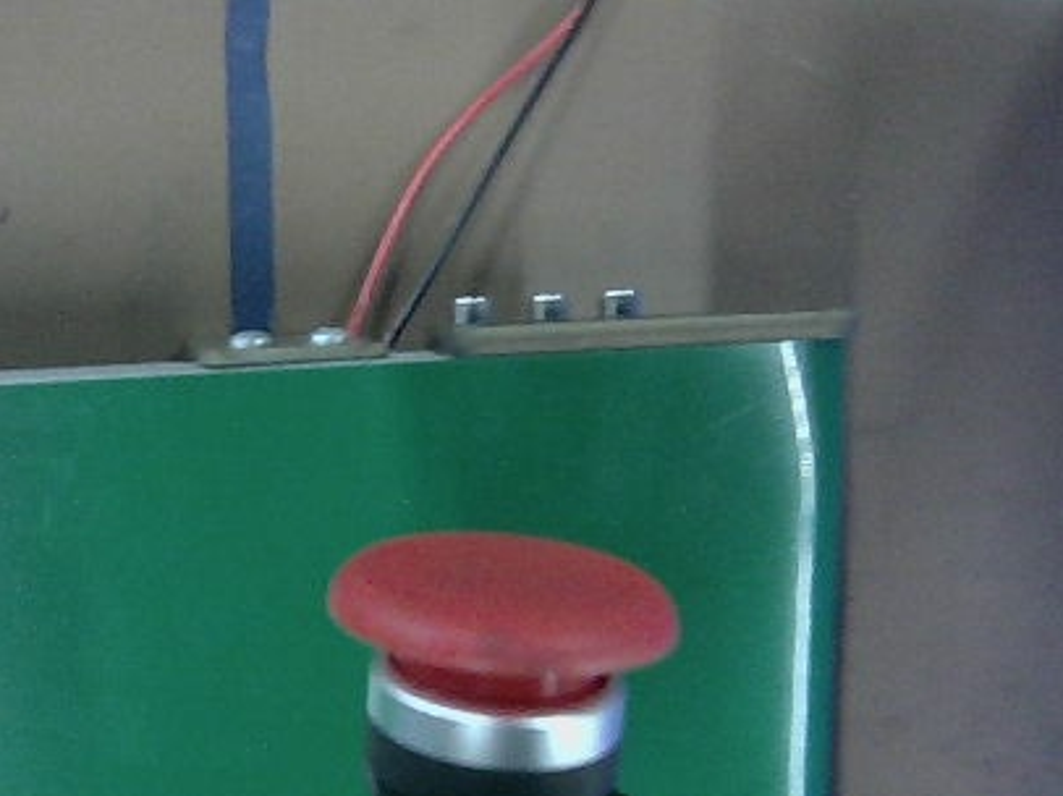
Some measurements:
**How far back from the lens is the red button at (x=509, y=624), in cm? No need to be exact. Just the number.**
14

